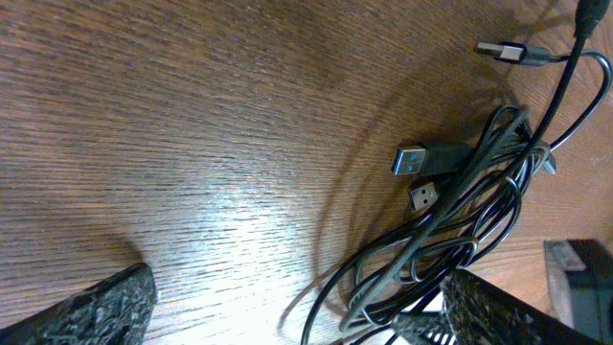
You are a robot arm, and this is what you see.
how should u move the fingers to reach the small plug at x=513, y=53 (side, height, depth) right: 9.6 cm, up: 5.9 cm, forward: 8.1 cm
